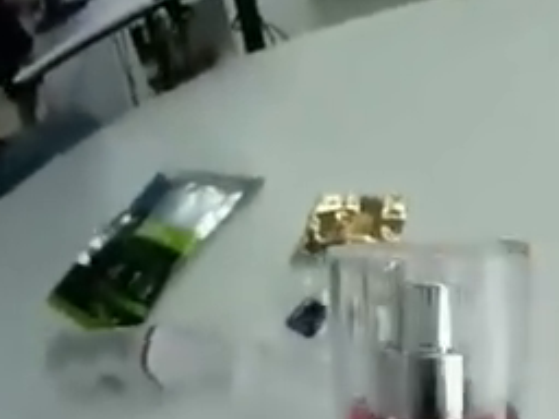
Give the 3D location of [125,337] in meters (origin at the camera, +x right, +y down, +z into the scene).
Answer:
(-0.088, 0.064, 0.241)

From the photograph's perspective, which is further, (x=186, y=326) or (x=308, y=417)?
(x=186, y=326)

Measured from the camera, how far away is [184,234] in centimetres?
33.8

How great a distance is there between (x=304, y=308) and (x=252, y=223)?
3.63 inches

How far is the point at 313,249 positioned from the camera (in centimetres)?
28.8

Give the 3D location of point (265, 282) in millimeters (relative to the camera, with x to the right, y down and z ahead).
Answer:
(-9, 43, 279)

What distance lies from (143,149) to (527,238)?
0.385 m

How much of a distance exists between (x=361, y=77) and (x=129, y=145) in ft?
0.851

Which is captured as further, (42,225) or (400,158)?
(42,225)

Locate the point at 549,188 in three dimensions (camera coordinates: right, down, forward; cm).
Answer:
(17.9, -2.0, 27.6)

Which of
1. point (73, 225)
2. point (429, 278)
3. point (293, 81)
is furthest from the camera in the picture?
point (293, 81)

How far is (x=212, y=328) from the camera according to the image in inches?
10.37

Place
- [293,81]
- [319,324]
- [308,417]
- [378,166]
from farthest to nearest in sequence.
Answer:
[293,81]
[378,166]
[319,324]
[308,417]

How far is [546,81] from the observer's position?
1.303ft

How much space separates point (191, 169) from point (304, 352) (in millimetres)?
232

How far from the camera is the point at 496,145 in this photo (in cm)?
32.7

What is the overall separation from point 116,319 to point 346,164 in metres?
0.199

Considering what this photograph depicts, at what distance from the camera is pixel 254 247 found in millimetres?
307

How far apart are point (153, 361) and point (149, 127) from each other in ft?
1.156

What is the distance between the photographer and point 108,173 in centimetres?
46.6

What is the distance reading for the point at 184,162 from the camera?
426mm

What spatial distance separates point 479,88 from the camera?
0.406 metres

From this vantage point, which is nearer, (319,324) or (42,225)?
(319,324)
